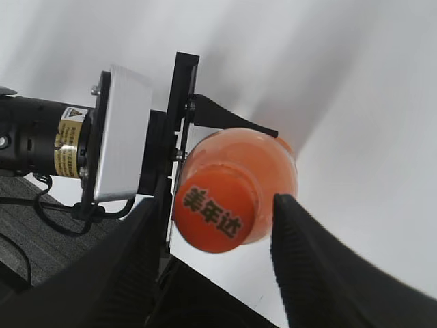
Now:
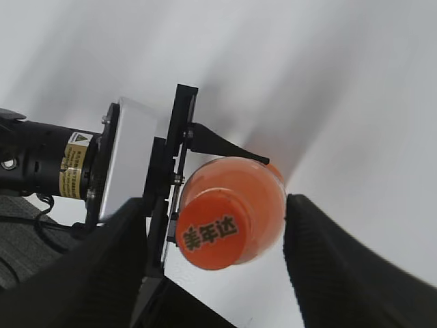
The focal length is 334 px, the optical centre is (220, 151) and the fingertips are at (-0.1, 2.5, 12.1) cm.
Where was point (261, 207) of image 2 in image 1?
[269, 182]
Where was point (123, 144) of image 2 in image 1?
[116, 117]
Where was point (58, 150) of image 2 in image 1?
[51, 127]
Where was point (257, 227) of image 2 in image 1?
[265, 204]
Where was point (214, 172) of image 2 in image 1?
[216, 145]
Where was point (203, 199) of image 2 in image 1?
[205, 175]
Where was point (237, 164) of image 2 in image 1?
[242, 136]
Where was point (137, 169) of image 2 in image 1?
[134, 144]
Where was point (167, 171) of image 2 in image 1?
[169, 147]
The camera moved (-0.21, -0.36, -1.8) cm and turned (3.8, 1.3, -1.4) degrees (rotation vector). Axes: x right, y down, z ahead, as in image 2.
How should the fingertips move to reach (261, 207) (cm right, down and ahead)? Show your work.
Same point in image 1: (269, 182)
Lens distortion: small
Without the rotation = (269, 182) rotated by (-3.8, -1.3, 1.4) degrees = (261, 205)
Parallax in y = 205 − 207 = -2 px, too small to triangulate
Depth ≈ 15.9 cm
Right of the camera = (x − centre x) × depth / focal length = (261 − 220) × 15.9 / 334 = 2.0 cm
Down from the camera = (y − centre y) × depth / focal length = (207 − 151) × 15.9 / 334 = 2.7 cm
From the fingertips = (right, down, depth) − fingertips = (2.0, 2.7, 15.9) − (-0.1, 2.5, 12.1) = (2.1, 0.2, 3.8) cm
Is that point where the fingertips would close? no
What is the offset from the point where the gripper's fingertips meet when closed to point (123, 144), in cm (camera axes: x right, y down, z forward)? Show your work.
Same point in image 1: (116, 117)
Lens distortion: small
Without the rotation = (116, 117) rotated by (-3.8, -1.3, 1.4) degrees = (109, 136)
Parallax in x = 109 − 123 = -14 px
Pixels from centre = 109 − 220 = -111 px
Depth = (focal length × move right − pixels from centre × move ahead) / parallax = (334 × (-0.21) − (-111) × (-1.8)) / (-14) = (-70.14 − 199.8) / (-14) = -269.94 / (-14) = 19.3 cm
Right of the camera = (x − centre x) × depth / focal length = (123 − 220) × 19.3 / 334 = -5.6 cm
Down from the camera = (y − centre y) × depth / focal length = (144 − 151) × 19.3 / 334 = -0.4 cm
From the fingertips = (right, down, depth) − fingertips = (-5.6, -0.4, 19.3) − (-0.1, 2.5, 12.1) = (-5.5, -2.9, 7.2) cm
Is that point where the fingertips would close? no
